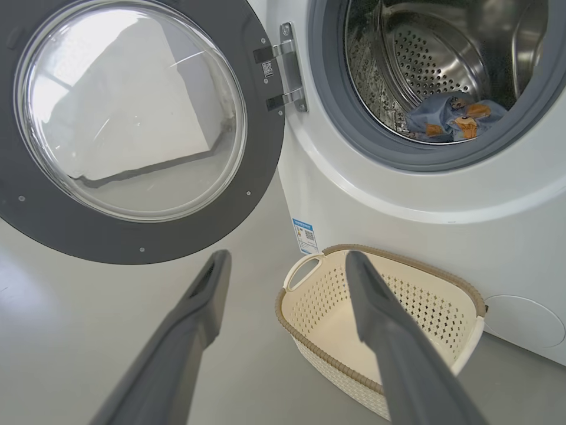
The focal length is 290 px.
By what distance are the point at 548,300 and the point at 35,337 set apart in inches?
41.30

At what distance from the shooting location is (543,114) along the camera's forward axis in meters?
0.279

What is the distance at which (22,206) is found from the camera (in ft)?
1.143

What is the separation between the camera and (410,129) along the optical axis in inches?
19.52

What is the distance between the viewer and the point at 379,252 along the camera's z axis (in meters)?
0.500

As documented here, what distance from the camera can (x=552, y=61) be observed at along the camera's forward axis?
0.821 ft

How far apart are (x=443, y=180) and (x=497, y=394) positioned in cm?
29.9

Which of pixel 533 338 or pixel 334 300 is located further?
pixel 334 300

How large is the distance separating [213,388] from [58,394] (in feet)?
1.110

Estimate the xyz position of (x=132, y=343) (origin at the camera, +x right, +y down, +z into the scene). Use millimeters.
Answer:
(-332, 289, 623)

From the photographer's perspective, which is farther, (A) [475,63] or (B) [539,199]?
(A) [475,63]

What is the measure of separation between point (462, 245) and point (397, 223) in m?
0.094

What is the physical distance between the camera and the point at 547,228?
308mm

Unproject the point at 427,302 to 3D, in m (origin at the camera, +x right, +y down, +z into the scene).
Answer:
(0.233, 0.145, 0.465)

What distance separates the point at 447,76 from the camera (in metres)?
0.577

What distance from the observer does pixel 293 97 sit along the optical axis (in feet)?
1.544

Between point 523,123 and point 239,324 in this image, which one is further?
point 239,324
